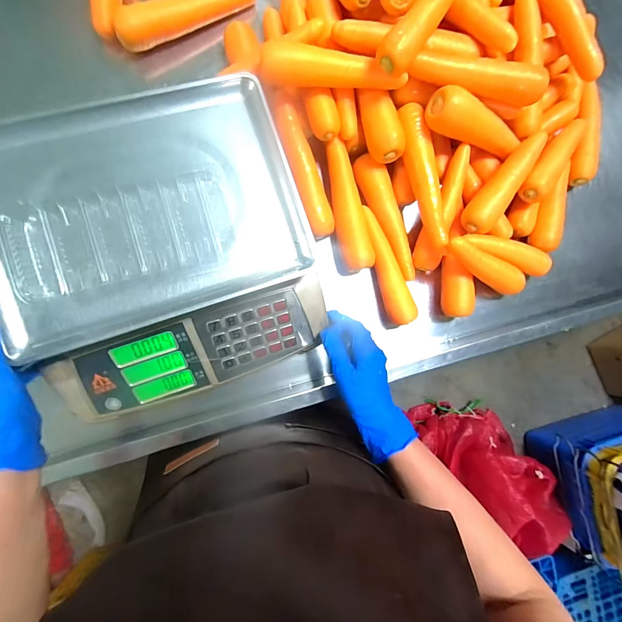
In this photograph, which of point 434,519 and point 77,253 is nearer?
point 434,519

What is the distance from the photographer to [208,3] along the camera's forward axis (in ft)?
1.580

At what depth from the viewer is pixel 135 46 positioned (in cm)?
46.5

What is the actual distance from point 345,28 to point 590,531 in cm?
171.8

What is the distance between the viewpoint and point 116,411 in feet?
1.375

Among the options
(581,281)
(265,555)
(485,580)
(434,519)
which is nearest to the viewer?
(265,555)

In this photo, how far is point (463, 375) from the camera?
4.606 ft

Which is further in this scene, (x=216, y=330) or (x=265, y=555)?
(x=216, y=330)

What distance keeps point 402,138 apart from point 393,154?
0.93 inches

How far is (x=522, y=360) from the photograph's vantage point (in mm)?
1391

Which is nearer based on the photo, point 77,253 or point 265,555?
point 265,555

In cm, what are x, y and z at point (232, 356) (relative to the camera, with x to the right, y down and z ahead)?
(-10.3, 6.0, 42.9)

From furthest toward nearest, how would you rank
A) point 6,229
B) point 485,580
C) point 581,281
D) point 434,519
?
point 581,281 > point 6,229 > point 485,580 > point 434,519

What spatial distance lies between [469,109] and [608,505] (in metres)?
1.374

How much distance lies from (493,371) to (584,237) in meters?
0.956

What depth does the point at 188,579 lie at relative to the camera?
201mm

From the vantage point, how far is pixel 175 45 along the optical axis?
49.9 cm

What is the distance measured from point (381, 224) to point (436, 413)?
1070 millimetres

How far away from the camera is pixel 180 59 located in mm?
504

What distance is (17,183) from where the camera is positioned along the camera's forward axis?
33.4cm

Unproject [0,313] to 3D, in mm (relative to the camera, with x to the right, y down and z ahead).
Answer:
(-308, 3, 325)

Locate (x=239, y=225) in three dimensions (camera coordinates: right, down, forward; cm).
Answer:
(-8.4, -10.0, 38.4)

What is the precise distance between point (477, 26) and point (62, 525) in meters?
1.717
